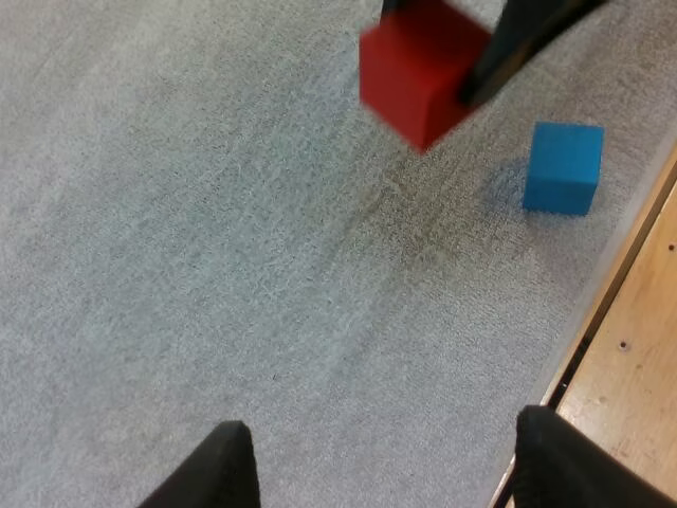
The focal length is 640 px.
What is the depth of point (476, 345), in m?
0.386
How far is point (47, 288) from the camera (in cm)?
45.3
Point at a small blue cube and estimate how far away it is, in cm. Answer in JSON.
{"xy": [565, 166], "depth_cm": 37.9}
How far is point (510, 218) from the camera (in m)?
0.413
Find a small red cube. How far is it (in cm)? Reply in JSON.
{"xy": [421, 68], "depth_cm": 23.7}
